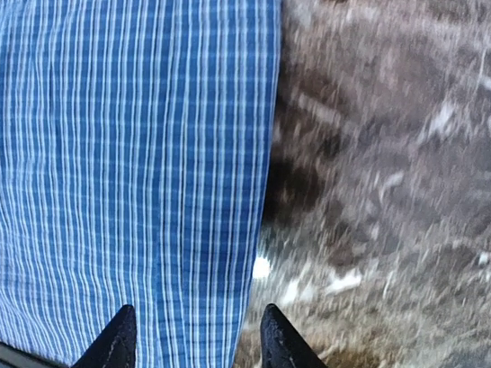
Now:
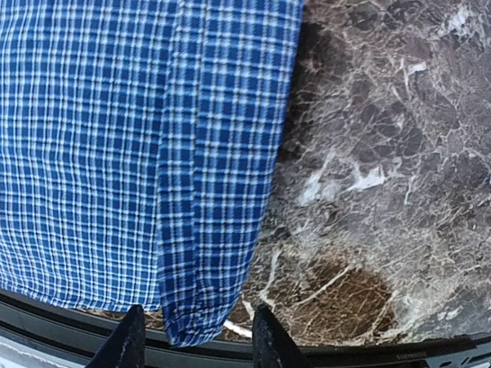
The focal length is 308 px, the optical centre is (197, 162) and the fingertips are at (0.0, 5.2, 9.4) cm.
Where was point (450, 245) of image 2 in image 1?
[438, 319]
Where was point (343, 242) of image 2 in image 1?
[325, 328]
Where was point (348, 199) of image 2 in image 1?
[326, 295]
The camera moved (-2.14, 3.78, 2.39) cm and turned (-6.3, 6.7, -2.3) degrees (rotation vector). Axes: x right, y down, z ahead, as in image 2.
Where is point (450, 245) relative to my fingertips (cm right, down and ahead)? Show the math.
Match in image 1: (438, 319)
Lens distortion: significant, but it mostly cancels in the depth
With the camera's turn undone = (438, 319) rotated by (6.3, -6.7, 2.3) degrees = (370, 276)
Shift in x = 370 - 450 = -80 px
Pixels from centre = 370 - 197 = 173 px
Depth = (focal length * move right - pixels from centre * move ahead) / shift = (308 * (-2.14) - 173 * 2.39) / (-80) = (-659.12 - 413.47) / (-80) = -1072.59 / (-80) = 13.4 cm
Right of the camera ~ 14.8 cm
Down from the camera ~ 4.8 cm
Offset = (right, down, depth) - fingertips = (14.8, 4.8, 13.4) - (0.0, 5.2, 9.4) = (14.8, -0.4, 4.0) cm
Between the fingers? no
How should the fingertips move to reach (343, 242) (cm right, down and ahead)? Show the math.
Match in image 1: (325, 328)
Lens distortion: too large to triangulate
Depth ~ 13.4 cm
Right of the camera ~ 7.0 cm
Down from the camera ~ 3.9 cm
Offset = (right, down, depth) - fingertips = (7.0, 3.9, 13.4) - (0.0, 5.2, 9.4) = (7.0, -1.3, 4.0) cm
Between the fingers? no
